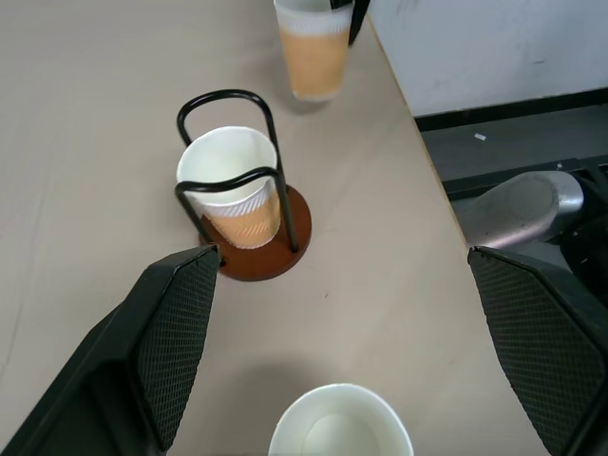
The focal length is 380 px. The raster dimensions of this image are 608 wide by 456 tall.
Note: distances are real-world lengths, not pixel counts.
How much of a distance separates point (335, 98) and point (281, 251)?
19.8 cm

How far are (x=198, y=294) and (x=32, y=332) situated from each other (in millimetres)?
334

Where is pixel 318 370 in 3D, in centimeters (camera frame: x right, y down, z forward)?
(1.2, 11.3, 29.8)

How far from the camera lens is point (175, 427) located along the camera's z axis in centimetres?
7.3

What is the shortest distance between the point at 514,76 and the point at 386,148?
862 millimetres

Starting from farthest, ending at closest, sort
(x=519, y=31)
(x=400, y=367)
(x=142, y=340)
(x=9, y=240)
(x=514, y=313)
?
(x=519, y=31)
(x=9, y=240)
(x=400, y=367)
(x=514, y=313)
(x=142, y=340)

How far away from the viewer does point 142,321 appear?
0.06 m

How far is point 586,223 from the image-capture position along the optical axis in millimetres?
438

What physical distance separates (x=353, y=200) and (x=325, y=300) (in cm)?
10.2

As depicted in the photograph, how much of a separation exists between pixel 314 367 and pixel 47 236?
297 millimetres

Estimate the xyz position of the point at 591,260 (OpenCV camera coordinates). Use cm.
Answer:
(32.7, 3.5, 41.7)

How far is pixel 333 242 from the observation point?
0.35m

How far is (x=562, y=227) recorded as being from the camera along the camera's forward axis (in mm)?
456

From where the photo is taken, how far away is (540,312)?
0.07 meters

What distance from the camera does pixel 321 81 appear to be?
1.164ft

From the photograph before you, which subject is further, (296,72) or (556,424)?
(296,72)

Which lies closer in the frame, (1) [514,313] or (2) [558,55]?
(1) [514,313]

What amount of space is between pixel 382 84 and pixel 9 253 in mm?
433

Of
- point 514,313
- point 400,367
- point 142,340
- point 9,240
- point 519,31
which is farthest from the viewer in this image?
point 519,31

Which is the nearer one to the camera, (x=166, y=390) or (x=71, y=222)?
(x=166, y=390)

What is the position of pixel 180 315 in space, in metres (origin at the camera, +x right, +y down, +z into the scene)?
(-0.025, 0.018, 0.076)

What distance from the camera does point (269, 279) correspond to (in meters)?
0.34

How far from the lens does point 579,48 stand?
0.95 m
